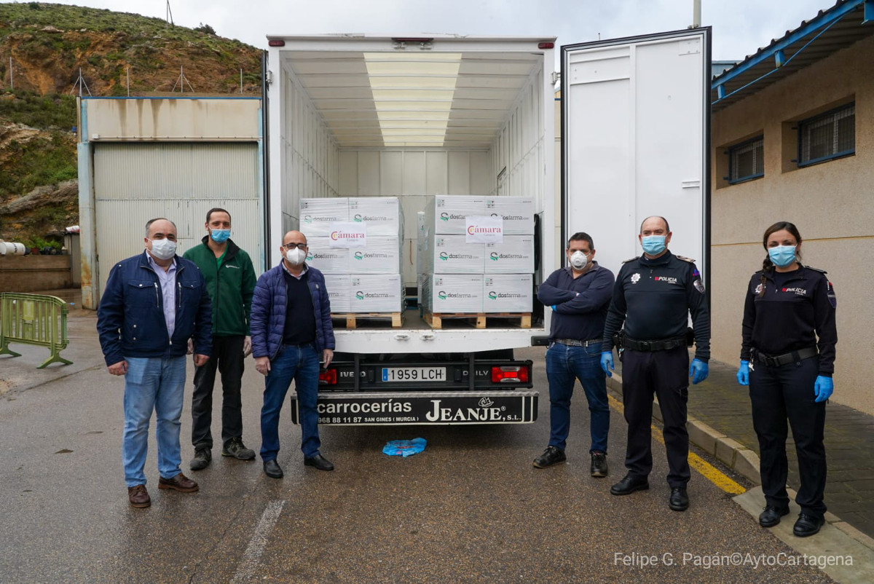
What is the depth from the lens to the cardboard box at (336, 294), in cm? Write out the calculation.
Edge pixels: (337, 274), (337, 313)
True span parallel to the image plane ≈ 33.0 cm
Span in pixels = 313 - 274 = 39 px
Focal length ≈ 640 px
Depth = focal length * true span / span in pixels = 640 * 33.0 / 39 = 541.5 cm
